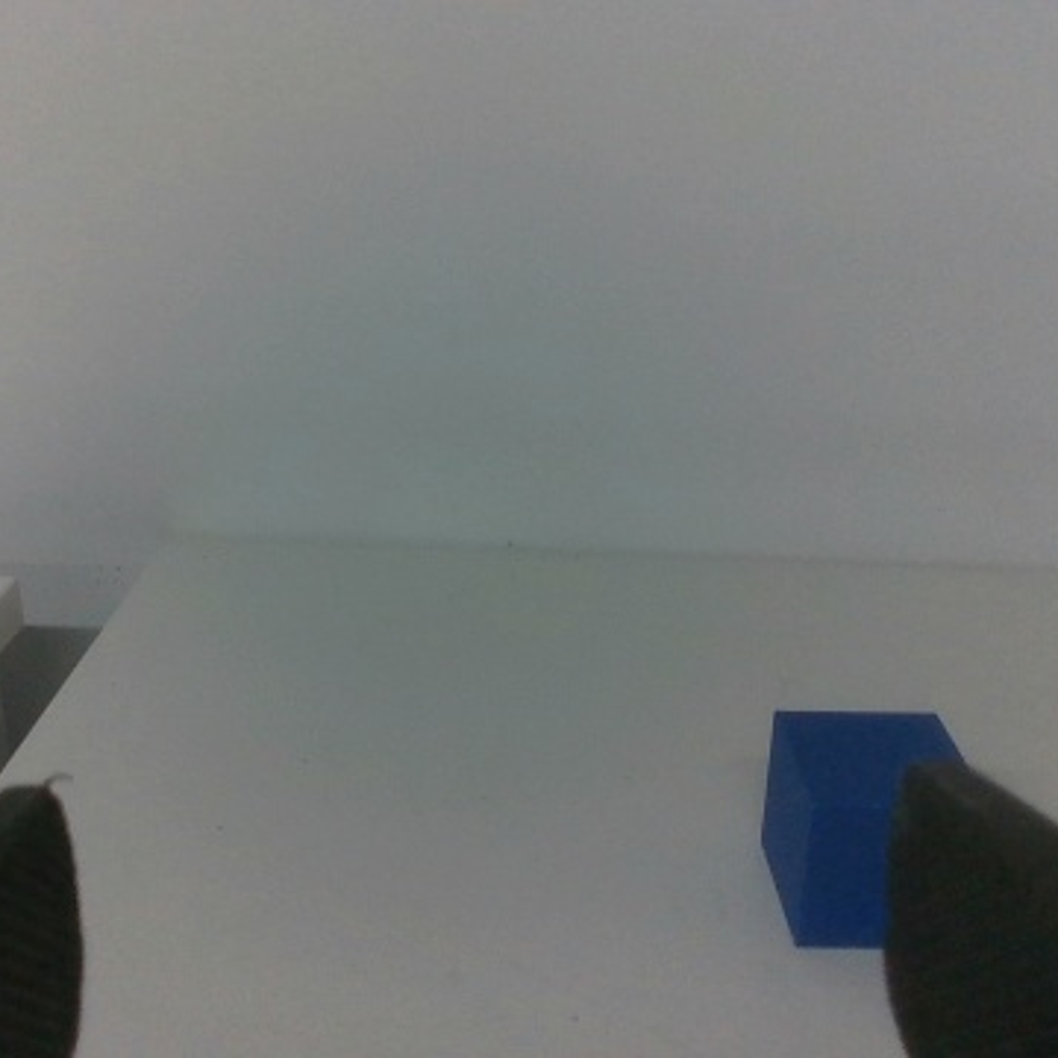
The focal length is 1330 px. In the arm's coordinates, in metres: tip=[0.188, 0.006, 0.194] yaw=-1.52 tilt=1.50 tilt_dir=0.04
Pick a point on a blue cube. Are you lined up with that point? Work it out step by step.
Blue cube: at (844, 753)
Going straight down, the gripper lands: below the picture
Error right in the picture ≈ 0.125 m
Error up in the picture ≈ 0.239 m
Picture right, in the arm's axes = (cos(yaw), sin(yaw)) = (cos(-1.52), sin(-1.52)) = (0.051, -0.999)
Picture up, in the arm's axes = (-sin(yaw), cos(yaw)) = (0.999, 0.051)
Move = error right · picture right + error up · picture up = 0.125 · (0.051, -0.999) + 0.239 · (0.999, 0.051) = (0.245, -0.113) m
Goal = tip + move = (0.188, 0.006) + (0.245, -0.113) = (0.433, -0.107) m
Distance to move = √(0.245² + (-0.113)²) = 0.270 m
Lined up (within 0.02 m)? 0.270 ≥ 0.02, so no
